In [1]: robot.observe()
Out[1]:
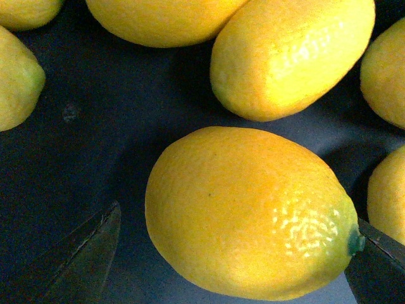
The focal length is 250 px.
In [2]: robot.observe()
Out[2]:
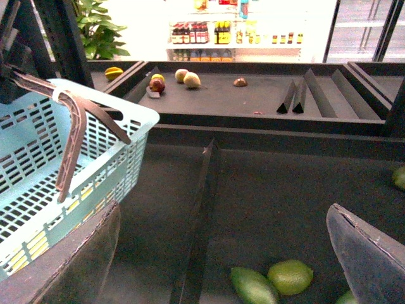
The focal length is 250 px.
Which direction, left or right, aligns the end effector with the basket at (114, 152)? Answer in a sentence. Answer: That's left.
